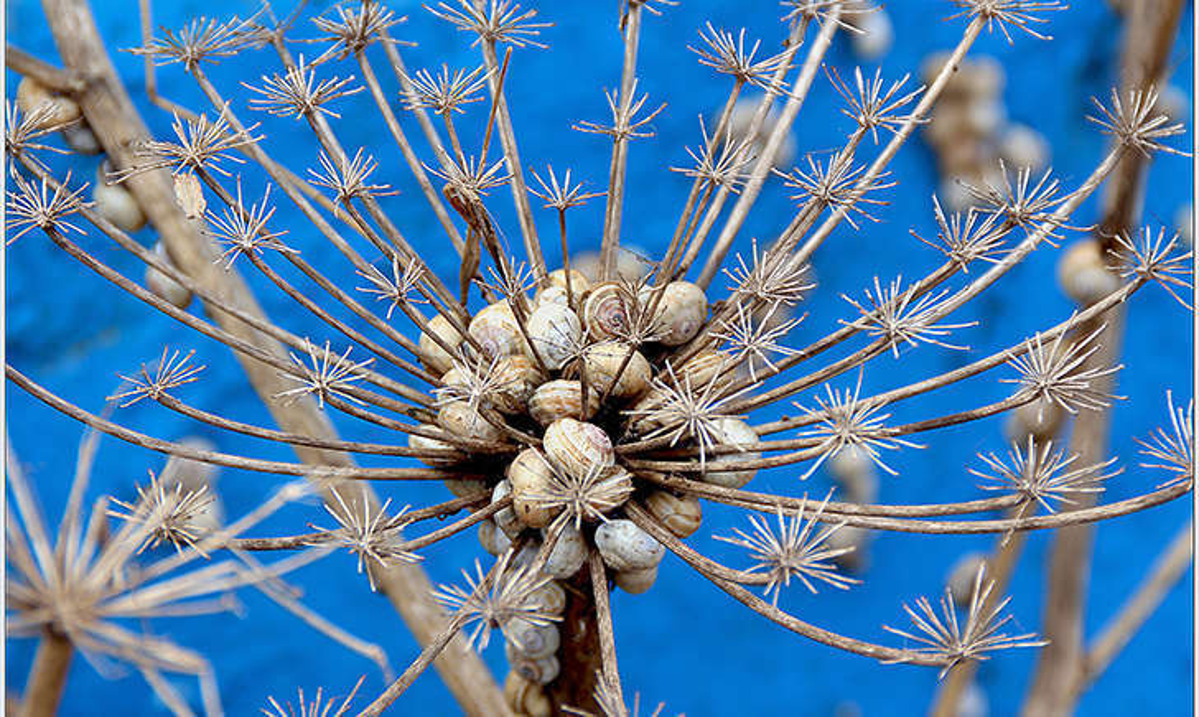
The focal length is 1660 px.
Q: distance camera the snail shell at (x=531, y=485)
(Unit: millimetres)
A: It's roughly 265 millimetres from the lens.
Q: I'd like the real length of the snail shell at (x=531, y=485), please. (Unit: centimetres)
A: Probably 1.2 centimetres.
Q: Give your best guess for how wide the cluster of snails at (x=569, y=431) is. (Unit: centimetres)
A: Around 5.4 centimetres, I'd say.
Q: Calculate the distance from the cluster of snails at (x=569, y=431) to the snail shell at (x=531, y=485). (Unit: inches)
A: Looks like 0.4 inches.
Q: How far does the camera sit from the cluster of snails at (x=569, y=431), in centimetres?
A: The camera is 26.7 centimetres from the cluster of snails at (x=569, y=431).
